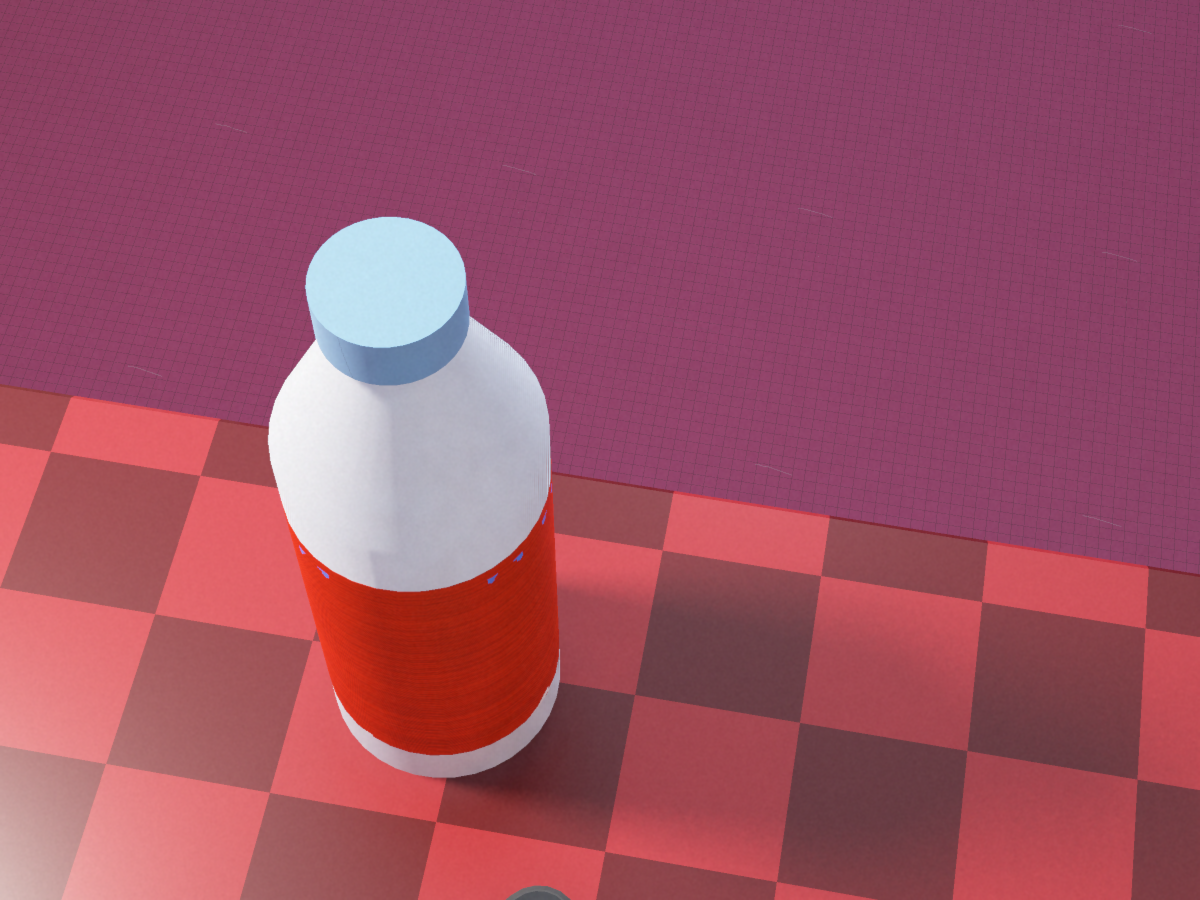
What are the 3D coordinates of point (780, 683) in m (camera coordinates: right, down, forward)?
(0.047, 0.061, 0.532)

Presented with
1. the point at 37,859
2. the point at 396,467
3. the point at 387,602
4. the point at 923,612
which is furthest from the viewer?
the point at 923,612

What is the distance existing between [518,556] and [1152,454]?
1253mm

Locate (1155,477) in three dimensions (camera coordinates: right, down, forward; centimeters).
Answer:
(43.3, 2.1, 159.6)

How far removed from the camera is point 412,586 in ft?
1.403

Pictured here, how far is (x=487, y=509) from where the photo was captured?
0.415 meters

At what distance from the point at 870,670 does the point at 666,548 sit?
6.4 centimetres

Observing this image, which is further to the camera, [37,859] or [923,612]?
[923,612]

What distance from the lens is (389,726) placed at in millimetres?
496

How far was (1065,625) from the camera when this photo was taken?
0.541 meters

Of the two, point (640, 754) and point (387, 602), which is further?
point (640, 754)

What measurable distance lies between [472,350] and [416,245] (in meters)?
0.026

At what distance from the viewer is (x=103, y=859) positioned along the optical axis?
50.8 cm

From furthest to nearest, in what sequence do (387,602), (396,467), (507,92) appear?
1. (507,92)
2. (387,602)
3. (396,467)

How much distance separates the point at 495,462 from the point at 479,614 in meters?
0.048

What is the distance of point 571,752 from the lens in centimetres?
52.3

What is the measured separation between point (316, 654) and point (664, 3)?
1396mm

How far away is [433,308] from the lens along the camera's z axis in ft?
1.248

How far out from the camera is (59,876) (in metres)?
0.506

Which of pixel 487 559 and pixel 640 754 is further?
pixel 640 754

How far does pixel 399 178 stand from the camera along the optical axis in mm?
1748

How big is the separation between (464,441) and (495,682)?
0.093 meters

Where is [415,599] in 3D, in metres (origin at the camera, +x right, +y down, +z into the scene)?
(-0.039, 0.032, 0.432)
